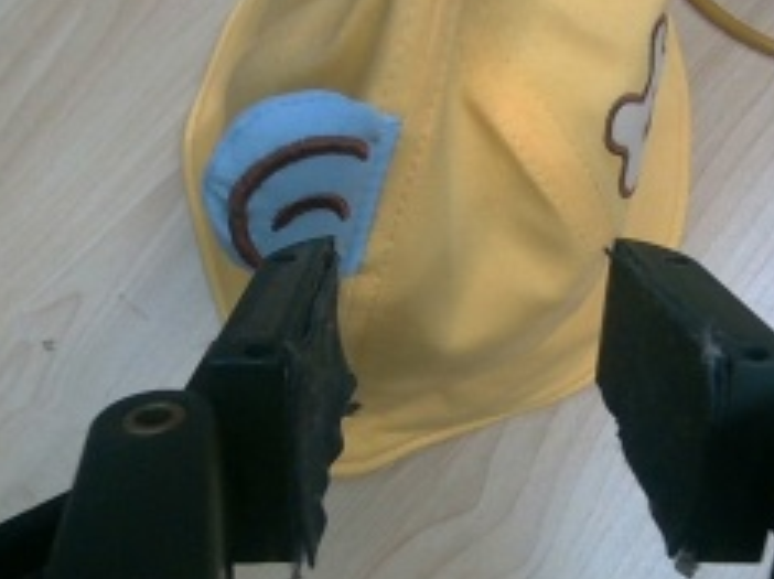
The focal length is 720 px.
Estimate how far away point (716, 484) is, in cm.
7.7
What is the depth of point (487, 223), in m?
0.182
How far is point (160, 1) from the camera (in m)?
0.293
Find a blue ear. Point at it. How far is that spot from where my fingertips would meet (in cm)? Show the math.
Where the fingertips would meet: at (468, 322), depth ~ 11.4 cm
Blue ear: at (292, 193), depth ~ 14.2 cm
Forward = object depth - fingertip depth = 14.2 - 11.4 = 2.8 cm
Right of the fingertips ~ -3.2 cm
Down from the fingertips ~ -2.4 cm
Total distance = sqrt(forward**2 + right**2 + down**2) = sqrt(2.8**2 + (-3.2)**2 + (-2.4)**2) = 4.9 cm
